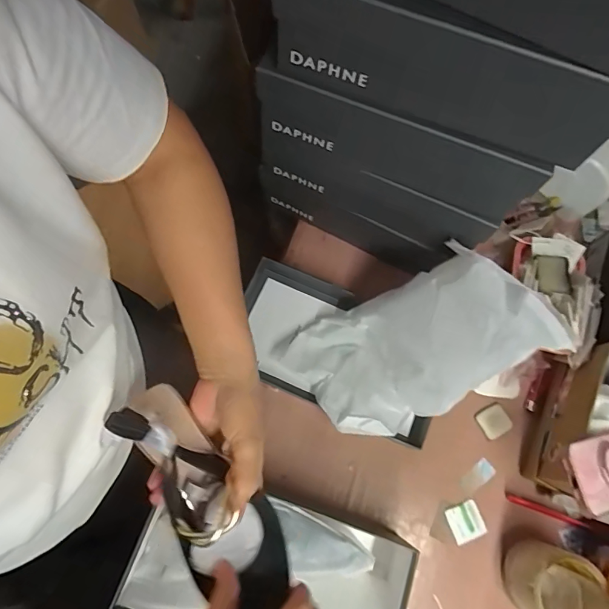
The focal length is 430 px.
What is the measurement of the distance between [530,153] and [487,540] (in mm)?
477

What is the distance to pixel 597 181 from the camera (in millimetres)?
621

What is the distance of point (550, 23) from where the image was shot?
30.1 centimetres

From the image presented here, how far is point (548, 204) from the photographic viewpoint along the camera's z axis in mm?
677

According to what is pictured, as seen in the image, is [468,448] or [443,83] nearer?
[443,83]

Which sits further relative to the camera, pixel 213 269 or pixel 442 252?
pixel 442 252

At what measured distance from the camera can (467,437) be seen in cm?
59.7

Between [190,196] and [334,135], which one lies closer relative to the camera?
[190,196]

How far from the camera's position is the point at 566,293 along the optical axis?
595 millimetres

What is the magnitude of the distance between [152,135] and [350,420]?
0.393m

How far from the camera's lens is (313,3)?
13.47 inches

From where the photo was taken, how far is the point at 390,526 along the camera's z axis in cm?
56.4

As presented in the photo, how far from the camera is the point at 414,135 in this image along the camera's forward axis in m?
0.426

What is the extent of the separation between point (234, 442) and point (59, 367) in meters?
0.142

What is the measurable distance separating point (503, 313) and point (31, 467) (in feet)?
1.462

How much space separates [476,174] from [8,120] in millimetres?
397

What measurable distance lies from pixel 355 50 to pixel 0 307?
1.080 ft

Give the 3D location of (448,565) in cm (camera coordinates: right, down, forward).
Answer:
(18.5, 33.4, 55.6)

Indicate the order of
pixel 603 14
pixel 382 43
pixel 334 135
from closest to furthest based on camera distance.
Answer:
1. pixel 603 14
2. pixel 382 43
3. pixel 334 135

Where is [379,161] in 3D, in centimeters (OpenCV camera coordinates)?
(8.3, -15.9, 48.1)

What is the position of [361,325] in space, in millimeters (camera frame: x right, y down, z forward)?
(79, 30, 599)

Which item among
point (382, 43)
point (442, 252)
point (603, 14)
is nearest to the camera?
point (603, 14)

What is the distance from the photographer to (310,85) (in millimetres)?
415
